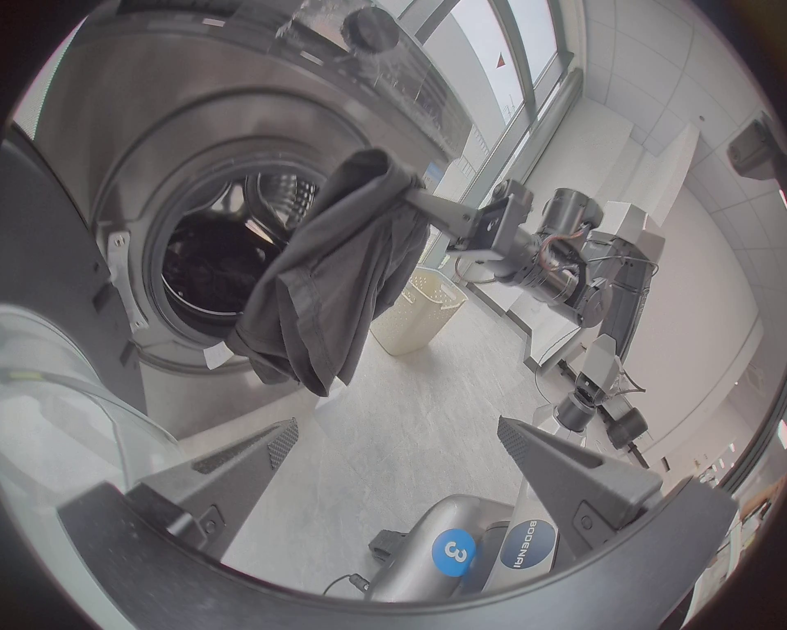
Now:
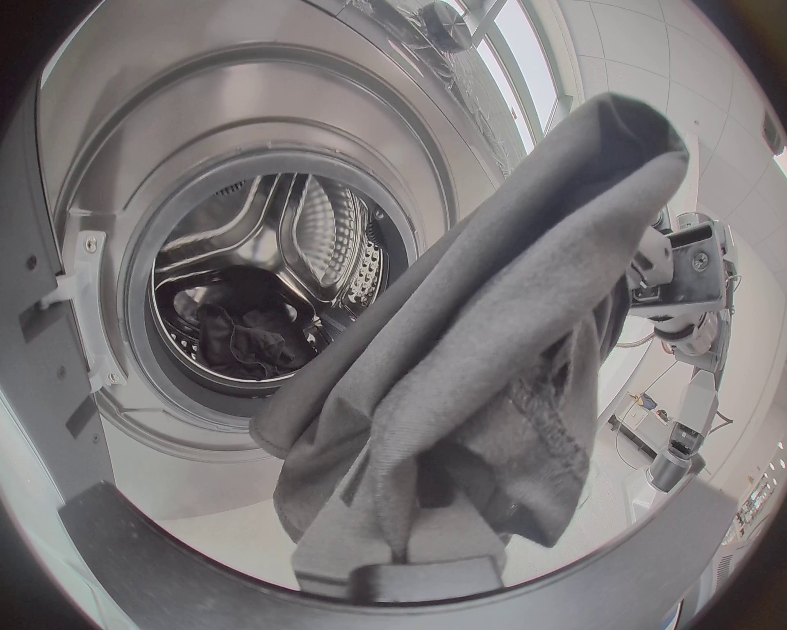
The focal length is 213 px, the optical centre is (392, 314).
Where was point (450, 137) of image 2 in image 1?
[376, 123]
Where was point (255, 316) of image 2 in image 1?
[230, 262]
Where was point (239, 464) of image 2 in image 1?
[228, 377]
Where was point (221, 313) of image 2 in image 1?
[203, 263]
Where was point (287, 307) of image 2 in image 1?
[257, 250]
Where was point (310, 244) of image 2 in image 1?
[274, 194]
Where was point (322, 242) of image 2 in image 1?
[284, 195]
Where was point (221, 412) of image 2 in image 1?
[214, 337]
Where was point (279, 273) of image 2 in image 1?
[247, 222]
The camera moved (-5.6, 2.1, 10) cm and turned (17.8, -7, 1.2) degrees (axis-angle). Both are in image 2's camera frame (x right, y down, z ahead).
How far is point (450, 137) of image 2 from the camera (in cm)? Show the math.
In image 1: (376, 123)
Lens distortion: too large to triangulate
Depth ≈ 18.1 cm
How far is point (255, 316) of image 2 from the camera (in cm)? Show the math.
In image 1: (230, 262)
Lens distortion: too large to triangulate
Depth ≈ 36.6 cm
